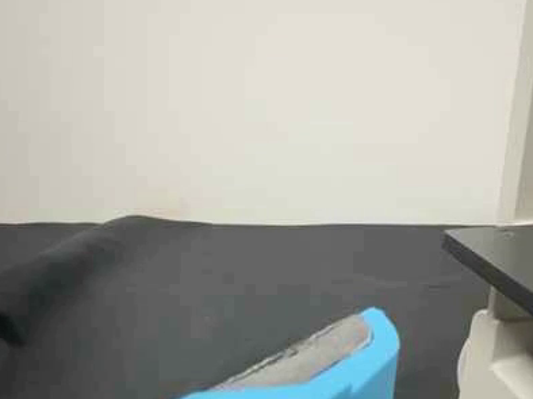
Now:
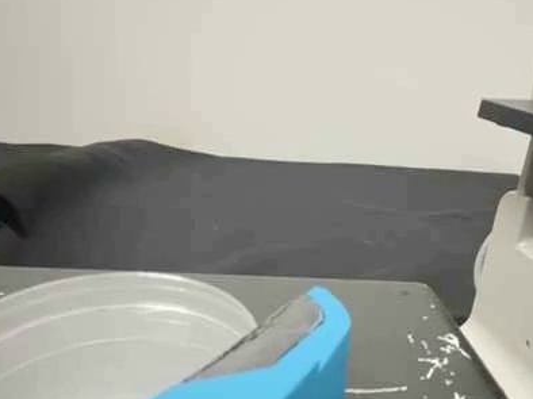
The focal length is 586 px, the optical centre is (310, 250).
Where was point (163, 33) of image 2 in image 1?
[153, 113]
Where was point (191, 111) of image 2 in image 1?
[184, 185]
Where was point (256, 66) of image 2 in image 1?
[245, 140]
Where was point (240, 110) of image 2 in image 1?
[231, 181]
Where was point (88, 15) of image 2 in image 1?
[80, 101]
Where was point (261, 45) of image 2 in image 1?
[249, 120]
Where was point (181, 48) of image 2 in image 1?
[172, 126]
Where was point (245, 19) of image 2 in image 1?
[232, 97]
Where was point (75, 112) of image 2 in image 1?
[71, 192]
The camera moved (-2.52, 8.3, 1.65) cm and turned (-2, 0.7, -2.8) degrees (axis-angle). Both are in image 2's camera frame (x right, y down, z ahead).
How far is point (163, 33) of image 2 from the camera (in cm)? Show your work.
Match in image 1: (153, 113)
Lens distortion: small
Without the rotation = (153, 113) rotated by (2, -0.7, 2.8) degrees = (151, 83)
Shift in y = 83 − 33 = 50 px
Pixels from centre = 83 − 250 = -167 px
Depth = (focal length × move down − pixels from centre × move ahead) ÷ shift = (586 × 8.3 − (-167) × 1.65) ÷ 50 = (4863.8 − (-275.55)) ÷ 50 = 5139.35 ÷ 50 = 102.8 cm
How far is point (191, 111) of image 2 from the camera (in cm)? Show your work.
Match in image 1: (184, 185)
Lens distortion: small
Without the rotation = (184, 185) rotated by (2, -0.7, 2.8) degrees = (180, 158)
Shift in y = 158 − 111 = 47 px
Pixels from centre = 158 − 250 = -92 px
Depth = (focal length × move down − pixels from centre × move ahead) ÷ shift = (586 × 8.3 − (-92) × 1.65) ÷ 47 = (4863.8 − (-151.8)) ÷ 47 = 5015.6 ÷ 47 = 106.7 cm
